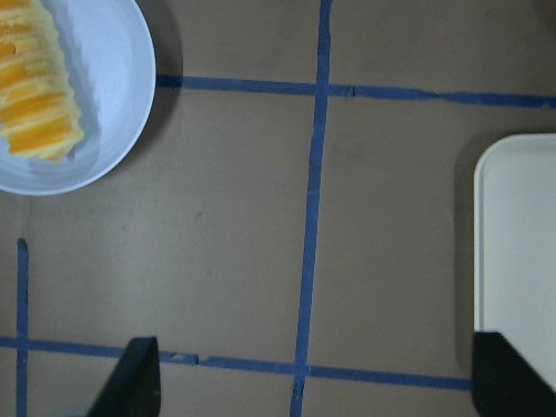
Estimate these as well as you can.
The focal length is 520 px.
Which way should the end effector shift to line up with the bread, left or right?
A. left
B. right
A

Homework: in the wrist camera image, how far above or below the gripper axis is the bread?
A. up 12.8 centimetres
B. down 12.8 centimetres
A

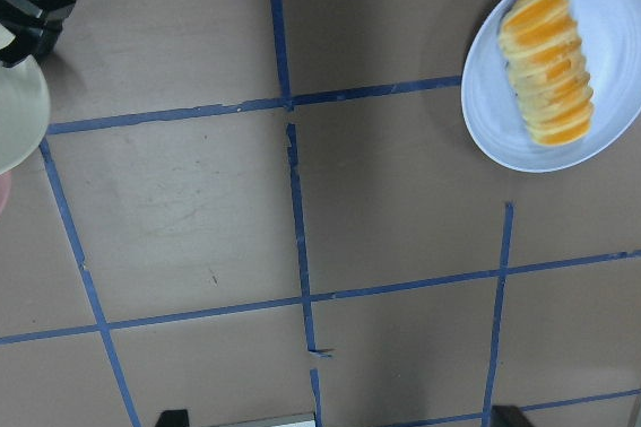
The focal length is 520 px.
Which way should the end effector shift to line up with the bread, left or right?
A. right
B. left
A

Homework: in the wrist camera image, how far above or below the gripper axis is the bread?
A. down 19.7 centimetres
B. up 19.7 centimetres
B

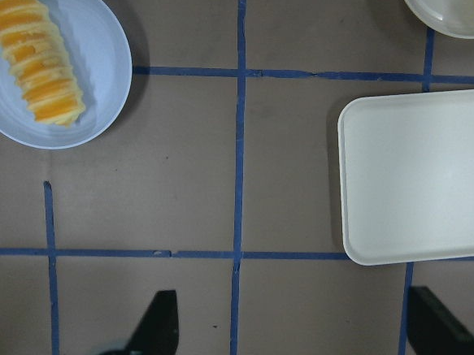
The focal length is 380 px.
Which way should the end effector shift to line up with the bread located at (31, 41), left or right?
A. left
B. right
A

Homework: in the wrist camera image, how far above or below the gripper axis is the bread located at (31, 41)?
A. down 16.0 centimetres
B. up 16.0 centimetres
B

